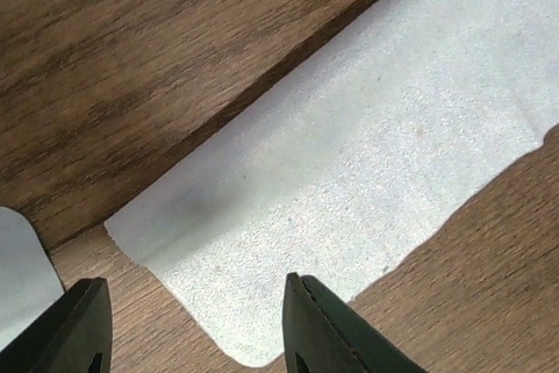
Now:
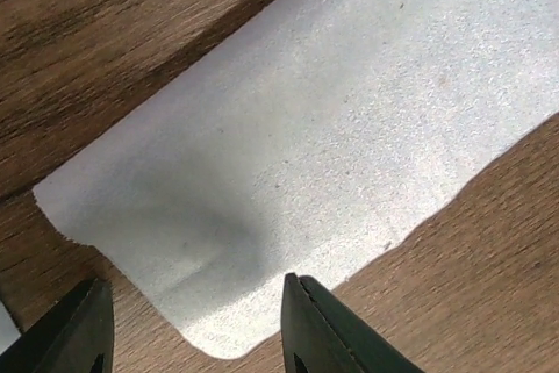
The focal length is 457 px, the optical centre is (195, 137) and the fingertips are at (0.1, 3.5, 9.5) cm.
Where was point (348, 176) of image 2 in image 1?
[347, 210]
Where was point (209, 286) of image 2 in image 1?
[238, 302]
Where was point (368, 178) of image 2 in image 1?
[365, 212]
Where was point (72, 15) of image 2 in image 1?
[134, 95]
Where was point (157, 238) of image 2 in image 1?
[196, 263]
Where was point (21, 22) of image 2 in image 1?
[98, 102]
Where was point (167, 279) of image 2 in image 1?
[204, 296]
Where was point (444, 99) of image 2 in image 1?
[423, 147]
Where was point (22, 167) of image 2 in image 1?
[96, 207]
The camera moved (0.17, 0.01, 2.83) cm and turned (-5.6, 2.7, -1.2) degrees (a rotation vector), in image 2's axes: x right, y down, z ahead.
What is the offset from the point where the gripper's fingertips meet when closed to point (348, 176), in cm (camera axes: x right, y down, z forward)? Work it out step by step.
Match in image 1: (347, 210)
Lens distortion: small
Corrected for the turn = (347, 210) rotated by (5.6, -2.7, 1.2) degrees = (321, 167)
Parallax in x = 321 − 348 = -27 px
Pixels from centre = 321 − 195 = 126 px
Depth = (focal length × move right − pixels from centre × move ahead) ÷ parallax = (457 × 0.17 − 126 × 2.83) ÷ (-27) = (77.69 − 356.58) ÷ (-27) = -278.89 ÷ (-27) = 10.3 cm
Right of the camera = (x − centre x) × depth ÷ focal length = (348 − 195) × 10.3 ÷ 457 = 3.4 cm
Down from the camera = (y − centre y) × depth ÷ focal length = (176 − 137) × 10.3 ÷ 457 = 0.9 cm
Offset = (right, down, depth) − fingertips = (3.4, 0.9, 10.3) − (0.1, 3.5, 9.5) = (3.3, -2.6, 0.8) cm
Between the fingers? no
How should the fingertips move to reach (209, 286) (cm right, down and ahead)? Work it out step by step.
Match in image 1: (238, 302)
Lens distortion: small
Corrected for the turn = (238, 302) rotated by (5.6, -2.7, 1.2) degrees = (213, 253)
Parallax in y = 253 − 286 = -33 px
Pixels from centre = 253 − 137 = 116 px
Depth = (focal length × move down − pixels from centre × move ahead) ÷ parallax = (457 × 0.01 − 116 × 2.83) ÷ (-33) = (4.57 − 328.28) ÷ (-33) = -323.71 ÷ (-33) = 9.8 cm
Right of the camera = (x − centre x) × depth ÷ focal length = (209 − 195) × 9.8 ÷ 457 = 0.3 cm
Down from the camera = (y − centre y) × depth ÷ focal length = (286 − 137) × 9.8 ÷ 457 = 3.2 cm
Offset = (right, down, depth) − fingertips = (0.3, 3.2, 9.8) − (0.1, 3.5, 9.5) = (0.2, -0.3, 0.3) cm
Between the fingers? yes
